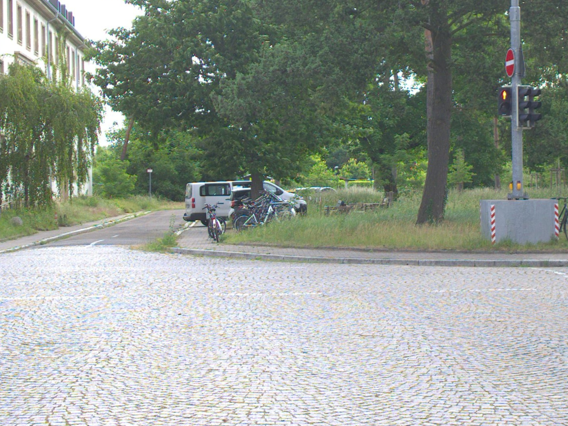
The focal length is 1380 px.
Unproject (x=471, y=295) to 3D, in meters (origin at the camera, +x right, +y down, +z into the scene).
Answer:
(2.57, 1.13, 18.86)

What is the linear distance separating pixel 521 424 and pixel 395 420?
2.72 ft

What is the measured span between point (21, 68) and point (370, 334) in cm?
4823

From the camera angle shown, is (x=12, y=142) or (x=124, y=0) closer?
(x=124, y=0)

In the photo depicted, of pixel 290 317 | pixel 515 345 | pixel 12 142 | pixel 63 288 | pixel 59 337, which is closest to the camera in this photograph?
pixel 515 345

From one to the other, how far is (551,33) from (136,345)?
26.2 meters

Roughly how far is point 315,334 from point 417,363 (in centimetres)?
260

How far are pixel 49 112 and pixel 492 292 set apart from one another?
41720mm

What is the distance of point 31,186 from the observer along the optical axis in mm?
58476

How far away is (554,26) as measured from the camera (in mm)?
31227

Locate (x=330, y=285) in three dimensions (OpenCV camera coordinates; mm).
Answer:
(705, 1091, 20783)

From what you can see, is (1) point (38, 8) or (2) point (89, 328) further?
(1) point (38, 8)

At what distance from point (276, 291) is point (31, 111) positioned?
4016 centimetres

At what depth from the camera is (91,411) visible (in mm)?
9437

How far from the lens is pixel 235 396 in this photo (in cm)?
1003

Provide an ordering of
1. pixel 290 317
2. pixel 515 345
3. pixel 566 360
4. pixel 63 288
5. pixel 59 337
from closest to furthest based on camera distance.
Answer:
pixel 566 360
pixel 515 345
pixel 59 337
pixel 290 317
pixel 63 288

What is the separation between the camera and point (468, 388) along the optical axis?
10.5 m

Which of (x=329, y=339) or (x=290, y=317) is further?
(x=290, y=317)

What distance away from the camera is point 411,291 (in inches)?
774

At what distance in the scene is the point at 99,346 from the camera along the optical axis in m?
13.4

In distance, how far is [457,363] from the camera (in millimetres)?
11742

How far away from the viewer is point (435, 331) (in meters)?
14.6

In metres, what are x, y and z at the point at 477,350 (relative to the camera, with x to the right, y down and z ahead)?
(1.79, 1.26, 12.76)
